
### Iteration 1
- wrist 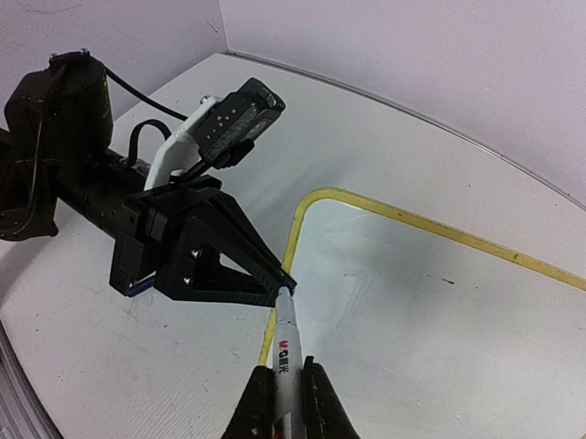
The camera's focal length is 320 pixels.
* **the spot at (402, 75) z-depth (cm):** 51
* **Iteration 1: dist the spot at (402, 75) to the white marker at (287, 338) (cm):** 55

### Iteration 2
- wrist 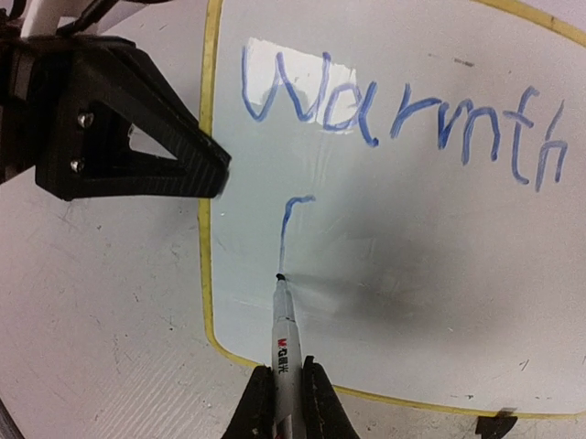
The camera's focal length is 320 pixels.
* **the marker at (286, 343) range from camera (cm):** 10
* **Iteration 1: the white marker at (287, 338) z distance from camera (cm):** 10
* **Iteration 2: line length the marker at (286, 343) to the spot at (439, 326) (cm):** 8
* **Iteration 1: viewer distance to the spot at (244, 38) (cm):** 69
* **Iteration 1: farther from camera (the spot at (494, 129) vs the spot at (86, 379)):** spot at (494, 129)
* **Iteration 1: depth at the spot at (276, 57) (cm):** 68
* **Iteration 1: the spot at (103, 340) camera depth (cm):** 32
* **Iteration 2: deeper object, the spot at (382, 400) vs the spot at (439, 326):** spot at (382, 400)
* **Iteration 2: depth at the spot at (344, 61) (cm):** 10
